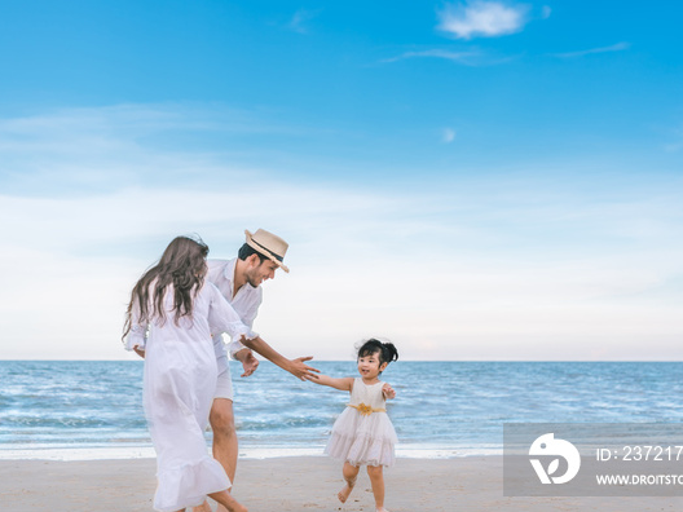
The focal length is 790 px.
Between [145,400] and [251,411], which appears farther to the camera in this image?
[251,411]

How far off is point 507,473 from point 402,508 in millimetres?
2458

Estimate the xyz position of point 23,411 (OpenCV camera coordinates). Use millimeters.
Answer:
(-7584, 3725, 18522)

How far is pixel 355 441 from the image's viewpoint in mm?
5635

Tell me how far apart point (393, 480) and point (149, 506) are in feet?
8.69

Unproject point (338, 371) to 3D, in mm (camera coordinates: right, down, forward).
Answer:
(-256, 8712, 59582)

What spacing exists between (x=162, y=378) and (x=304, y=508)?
2161 mm

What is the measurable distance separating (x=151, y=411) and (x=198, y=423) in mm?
294

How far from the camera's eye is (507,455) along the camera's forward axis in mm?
10225

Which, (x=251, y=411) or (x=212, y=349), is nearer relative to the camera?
(x=212, y=349)

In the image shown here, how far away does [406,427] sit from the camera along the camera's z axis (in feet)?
52.9

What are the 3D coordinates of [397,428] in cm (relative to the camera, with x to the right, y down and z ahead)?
(111, 343, 1576)

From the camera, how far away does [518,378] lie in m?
47.0

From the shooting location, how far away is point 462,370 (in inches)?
2421

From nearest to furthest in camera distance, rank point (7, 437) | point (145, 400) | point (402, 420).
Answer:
1. point (145, 400)
2. point (7, 437)
3. point (402, 420)

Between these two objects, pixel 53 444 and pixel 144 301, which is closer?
pixel 144 301

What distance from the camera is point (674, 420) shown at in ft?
62.2

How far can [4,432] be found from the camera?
1444 centimetres

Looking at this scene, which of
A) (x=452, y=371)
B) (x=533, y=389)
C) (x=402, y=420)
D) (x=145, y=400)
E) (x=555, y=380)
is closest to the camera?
(x=145, y=400)

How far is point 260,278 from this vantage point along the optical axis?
17.6 ft

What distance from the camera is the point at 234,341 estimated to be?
17.1ft

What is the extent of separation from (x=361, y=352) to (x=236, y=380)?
2941 centimetres

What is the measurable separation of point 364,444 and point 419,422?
478 inches
